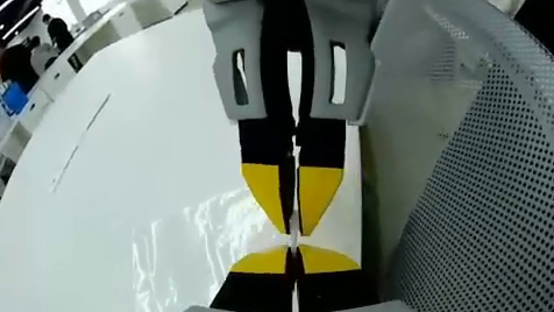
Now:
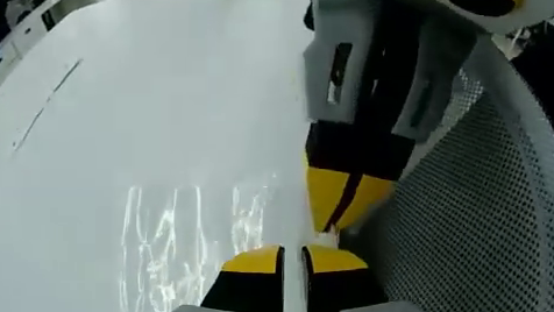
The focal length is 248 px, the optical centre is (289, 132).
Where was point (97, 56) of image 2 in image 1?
[120, 92]
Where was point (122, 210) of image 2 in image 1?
[145, 228]
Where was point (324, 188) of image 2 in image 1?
moved
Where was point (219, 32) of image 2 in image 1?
hidden
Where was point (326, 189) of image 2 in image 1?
moved
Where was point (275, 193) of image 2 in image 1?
hidden
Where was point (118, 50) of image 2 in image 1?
[138, 84]
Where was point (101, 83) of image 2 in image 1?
[125, 116]
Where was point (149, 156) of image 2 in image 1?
[168, 178]
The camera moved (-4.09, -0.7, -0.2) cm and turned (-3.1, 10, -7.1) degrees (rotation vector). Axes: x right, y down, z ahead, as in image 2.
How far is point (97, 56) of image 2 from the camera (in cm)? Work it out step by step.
In image 1: (120, 92)
Lens distortion: too large to triangulate
Estimated depth ≈ 41.1 cm
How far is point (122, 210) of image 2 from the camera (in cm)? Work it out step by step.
In image 1: (145, 228)
Lens distortion: too large to triangulate
Estimated depth ≈ 21.2 cm
